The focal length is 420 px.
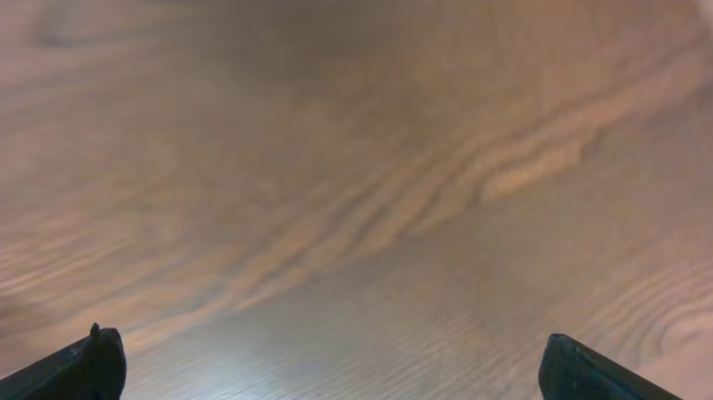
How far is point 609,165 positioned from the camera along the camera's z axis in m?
0.381

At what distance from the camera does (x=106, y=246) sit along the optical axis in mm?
308

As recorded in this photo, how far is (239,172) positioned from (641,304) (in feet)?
1.168

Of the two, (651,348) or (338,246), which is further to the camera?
(651,348)

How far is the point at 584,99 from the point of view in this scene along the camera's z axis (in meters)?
0.385

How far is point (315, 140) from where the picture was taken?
0.343 meters

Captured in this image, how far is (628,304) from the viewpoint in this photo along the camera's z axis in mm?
367

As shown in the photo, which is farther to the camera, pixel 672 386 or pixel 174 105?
pixel 672 386

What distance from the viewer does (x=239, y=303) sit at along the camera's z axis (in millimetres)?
318

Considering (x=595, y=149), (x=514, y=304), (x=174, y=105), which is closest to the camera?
(x=174, y=105)

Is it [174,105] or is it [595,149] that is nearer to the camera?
[174,105]

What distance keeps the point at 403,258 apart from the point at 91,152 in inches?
10.24

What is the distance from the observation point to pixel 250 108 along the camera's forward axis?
0.339 metres

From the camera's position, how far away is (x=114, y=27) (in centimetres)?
33.0

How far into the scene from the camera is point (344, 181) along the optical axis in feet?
1.124

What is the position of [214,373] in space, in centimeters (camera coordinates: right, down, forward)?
(-10.8, 13.2, 30.9)

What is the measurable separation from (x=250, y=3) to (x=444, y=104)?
0.183m

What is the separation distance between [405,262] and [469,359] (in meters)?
0.094

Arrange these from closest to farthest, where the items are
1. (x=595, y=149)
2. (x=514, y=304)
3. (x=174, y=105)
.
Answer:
(x=174, y=105)
(x=514, y=304)
(x=595, y=149)

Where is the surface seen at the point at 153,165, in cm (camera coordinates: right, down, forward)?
(-15.9, -2.8, 32.1)

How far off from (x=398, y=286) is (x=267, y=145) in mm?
155

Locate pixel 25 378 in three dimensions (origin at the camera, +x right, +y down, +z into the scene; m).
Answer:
(-0.055, 0.030, 0.065)

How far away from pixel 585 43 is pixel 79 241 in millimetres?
459
